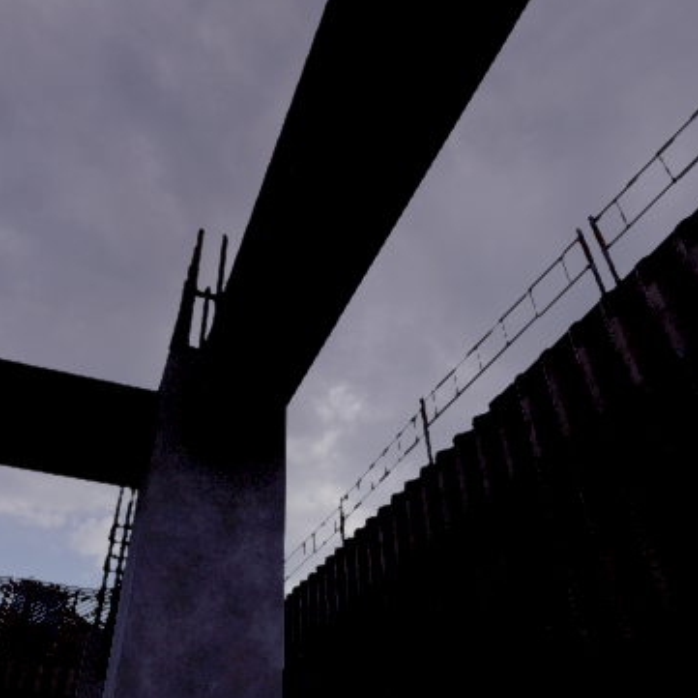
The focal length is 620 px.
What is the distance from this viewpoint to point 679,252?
6839mm

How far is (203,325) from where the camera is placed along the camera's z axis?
378 cm

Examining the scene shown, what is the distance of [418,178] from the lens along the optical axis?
1711mm

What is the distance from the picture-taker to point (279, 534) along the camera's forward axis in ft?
8.33

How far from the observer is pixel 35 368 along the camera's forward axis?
2707mm

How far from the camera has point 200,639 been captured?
2130mm

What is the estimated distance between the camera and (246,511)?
254cm

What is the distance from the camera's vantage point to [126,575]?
2508mm

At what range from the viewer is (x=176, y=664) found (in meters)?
2.04
